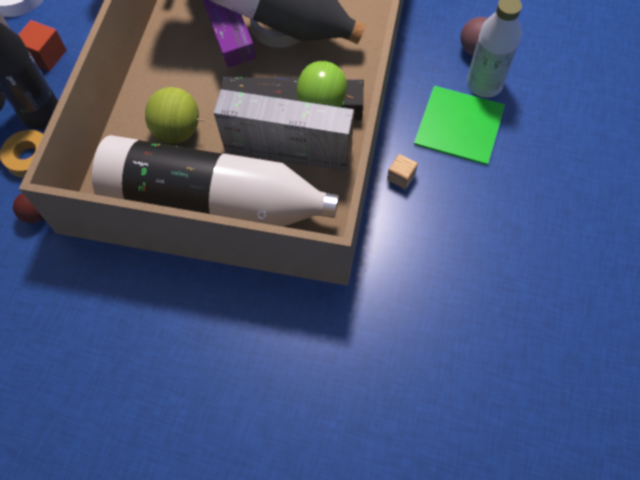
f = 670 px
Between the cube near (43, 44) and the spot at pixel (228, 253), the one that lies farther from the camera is the cube near (43, 44).
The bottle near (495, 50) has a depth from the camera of 89.8 centimetres.
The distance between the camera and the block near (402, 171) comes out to 89.9 centimetres.
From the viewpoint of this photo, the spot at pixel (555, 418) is 78.4 centimetres away.
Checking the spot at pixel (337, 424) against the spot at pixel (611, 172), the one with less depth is the spot at pixel (337, 424).
